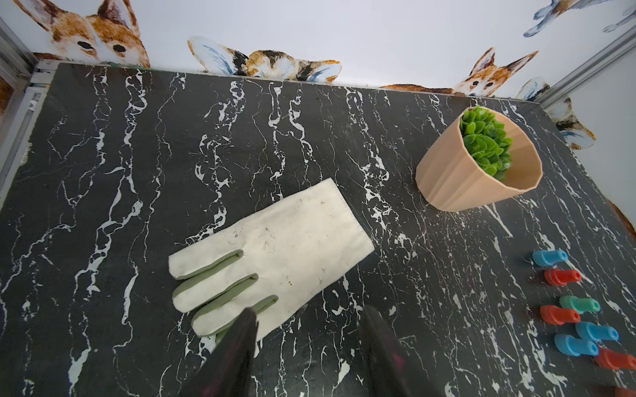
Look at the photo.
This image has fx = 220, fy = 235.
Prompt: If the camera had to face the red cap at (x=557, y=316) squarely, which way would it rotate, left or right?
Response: right

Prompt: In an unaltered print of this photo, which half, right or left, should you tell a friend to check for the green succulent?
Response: right

